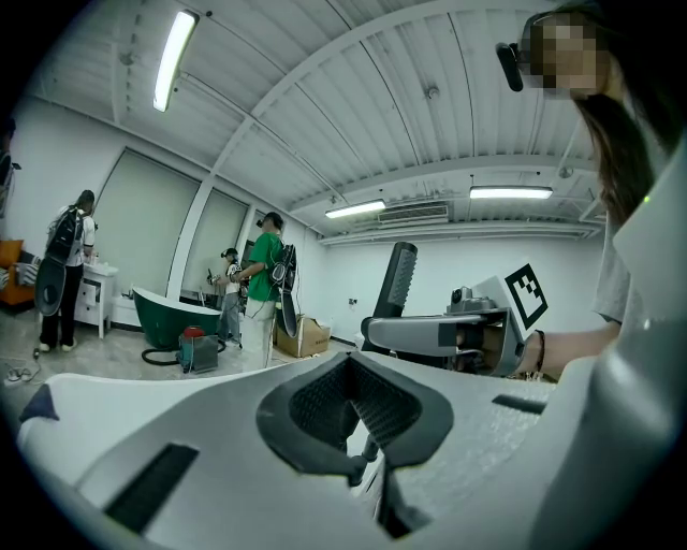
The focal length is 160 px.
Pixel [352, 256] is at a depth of 4.11 m.
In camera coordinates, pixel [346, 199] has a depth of 2.84 m.
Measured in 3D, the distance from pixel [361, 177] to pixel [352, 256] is 2.06 m.
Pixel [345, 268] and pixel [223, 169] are 3.36 m apart.
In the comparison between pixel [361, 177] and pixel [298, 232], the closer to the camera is pixel [361, 177].
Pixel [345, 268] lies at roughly 4.15 m from the camera.
